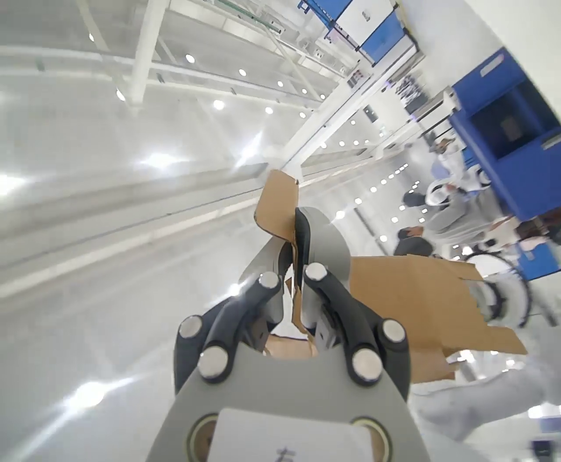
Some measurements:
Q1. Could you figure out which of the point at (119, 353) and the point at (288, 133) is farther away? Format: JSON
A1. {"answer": "point at (288, 133)"}

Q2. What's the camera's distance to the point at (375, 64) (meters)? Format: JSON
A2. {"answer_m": 4.70}

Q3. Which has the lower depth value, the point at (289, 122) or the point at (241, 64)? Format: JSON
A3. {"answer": "point at (241, 64)"}

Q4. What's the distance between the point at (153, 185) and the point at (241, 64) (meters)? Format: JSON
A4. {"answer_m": 3.74}

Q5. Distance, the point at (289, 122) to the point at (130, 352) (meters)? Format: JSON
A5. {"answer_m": 5.93}

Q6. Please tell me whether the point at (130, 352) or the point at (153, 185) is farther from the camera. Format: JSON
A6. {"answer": "point at (153, 185)"}

